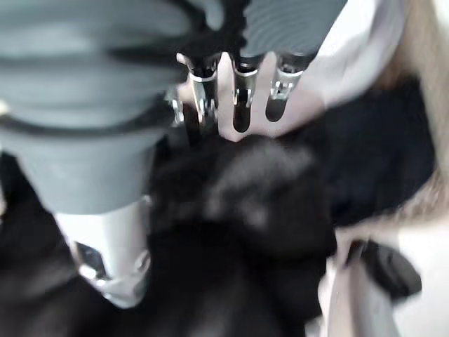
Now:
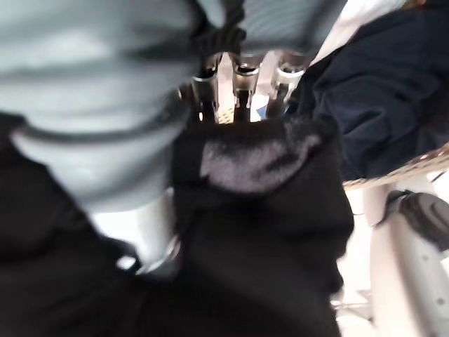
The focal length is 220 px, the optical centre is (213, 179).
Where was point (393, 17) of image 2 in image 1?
[356, 108]
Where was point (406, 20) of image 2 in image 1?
[366, 112]
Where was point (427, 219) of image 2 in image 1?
[383, 269]
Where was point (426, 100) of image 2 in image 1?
[378, 176]
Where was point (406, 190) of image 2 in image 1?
[368, 240]
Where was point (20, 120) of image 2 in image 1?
on the gripper
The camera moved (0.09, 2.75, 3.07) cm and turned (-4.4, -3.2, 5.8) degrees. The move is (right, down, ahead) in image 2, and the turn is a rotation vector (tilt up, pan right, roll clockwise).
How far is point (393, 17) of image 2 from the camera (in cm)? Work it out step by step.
Match in image 1: (356, 108)
Lens distortion: small
Without the rotation = (356, 108) rotated by (4.4, 3.2, -5.8) degrees = (370, 70)
Parallax in y = 70 - 17 = 53 px
Pixels from centre = 70 - 179 = -109 px
Depth = (focal length · move down - pixels from centre · move ahead) / parallax = (220 · 2.75 - (-109) · 3.07) / 53 = (605 - (-334.63)) / 53 = 939.63 / 53 = 17.7 cm
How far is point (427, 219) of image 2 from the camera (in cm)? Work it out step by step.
Match in image 1: (383, 269)
Lens distortion: small
Without the rotation = (383, 269) rotated by (4.4, 3.2, -5.8) degrees = (406, 235)
Parallax in x = 406 - 427 = -21 px
Pixels from centre = 406 - 213 = 193 px
Depth = (focal length · move right - pixels from centre · move ahead) / parallax = (220 · 0.09 - 193 · 3.07) / (-21) = (19.8 - 592.51) / (-21) = -572.71 / (-21) = 27.3 cm
